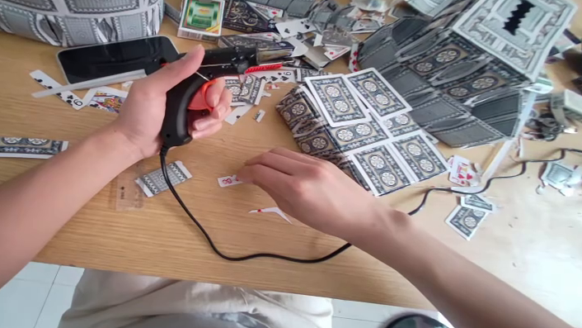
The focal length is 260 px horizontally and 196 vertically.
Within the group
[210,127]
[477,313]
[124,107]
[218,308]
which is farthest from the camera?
[218,308]

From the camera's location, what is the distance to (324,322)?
0.481 metres

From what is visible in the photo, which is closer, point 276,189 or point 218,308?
point 276,189

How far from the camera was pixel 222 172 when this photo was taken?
0.304 m

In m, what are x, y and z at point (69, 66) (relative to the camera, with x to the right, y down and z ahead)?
(-0.308, -0.186, 0.280)

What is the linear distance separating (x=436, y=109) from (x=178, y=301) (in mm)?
487

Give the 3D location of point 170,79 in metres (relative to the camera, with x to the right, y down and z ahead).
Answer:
(-0.090, -0.087, 0.178)

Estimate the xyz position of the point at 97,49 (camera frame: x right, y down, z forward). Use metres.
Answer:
(-0.249, -0.203, 0.269)

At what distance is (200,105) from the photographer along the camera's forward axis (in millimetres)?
214

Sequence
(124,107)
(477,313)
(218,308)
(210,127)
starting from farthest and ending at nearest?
(218,308)
(477,313)
(210,127)
(124,107)

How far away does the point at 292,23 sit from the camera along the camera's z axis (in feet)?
1.304

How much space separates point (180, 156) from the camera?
0.284 metres

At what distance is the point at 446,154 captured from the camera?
1.578 ft

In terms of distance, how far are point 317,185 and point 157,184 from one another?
166 millimetres

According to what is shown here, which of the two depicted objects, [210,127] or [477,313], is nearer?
[210,127]

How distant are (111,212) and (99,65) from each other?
289 millimetres

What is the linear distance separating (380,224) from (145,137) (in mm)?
230

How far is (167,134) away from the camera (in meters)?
0.216

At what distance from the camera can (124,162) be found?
216 millimetres

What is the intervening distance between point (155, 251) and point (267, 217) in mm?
134

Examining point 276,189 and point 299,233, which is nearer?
point 276,189

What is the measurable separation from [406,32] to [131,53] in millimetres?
428

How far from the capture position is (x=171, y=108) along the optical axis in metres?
0.208
